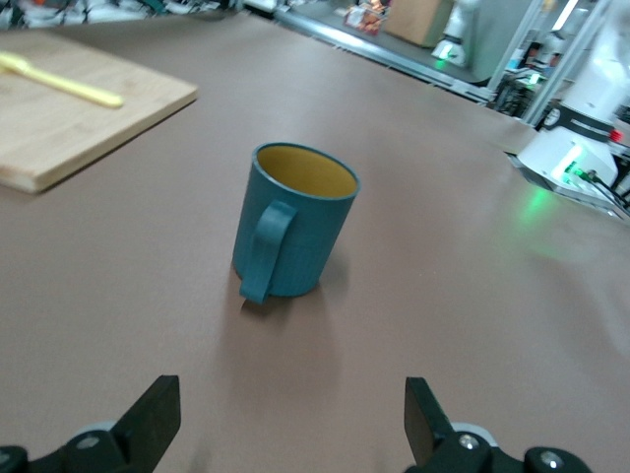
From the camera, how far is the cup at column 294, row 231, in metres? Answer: The depth is 0.253 metres.
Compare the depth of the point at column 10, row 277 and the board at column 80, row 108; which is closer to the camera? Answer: The point at column 10, row 277 is closer.
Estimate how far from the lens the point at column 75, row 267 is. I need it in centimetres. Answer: Approximately 25.8 centimetres.
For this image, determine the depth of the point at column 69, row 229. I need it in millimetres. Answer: The depth is 284 millimetres.
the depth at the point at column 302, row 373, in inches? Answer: Around 9.7 inches.
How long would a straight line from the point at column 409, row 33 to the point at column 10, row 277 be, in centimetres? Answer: About 276.8 centimetres.
